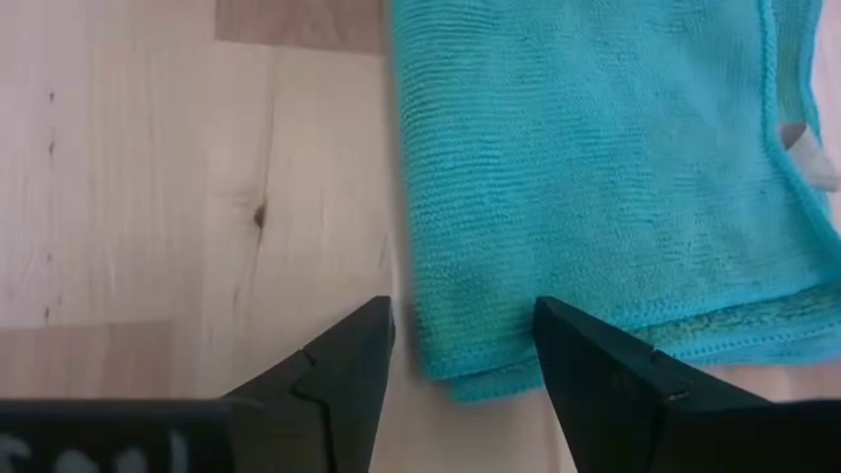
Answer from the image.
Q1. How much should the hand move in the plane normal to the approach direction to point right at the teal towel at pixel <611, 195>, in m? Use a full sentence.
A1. The in-plane displacement from the gripper axis to the teal towel at pixel <611, 195> amounts to 0.047 metres to the right and 0.023 metres up.

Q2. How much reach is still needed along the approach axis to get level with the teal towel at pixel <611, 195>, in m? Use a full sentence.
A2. Only counting the approach direction, the teal towel at pixel <611, 195> is forward of the fingertip plane by 0.029 metres.

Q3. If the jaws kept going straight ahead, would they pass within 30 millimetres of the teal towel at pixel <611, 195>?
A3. No.

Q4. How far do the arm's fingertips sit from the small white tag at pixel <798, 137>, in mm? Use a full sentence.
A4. The straight-line distance between the gripper tips and the small white tag at pixel <798, 137> is 144 millimetres.

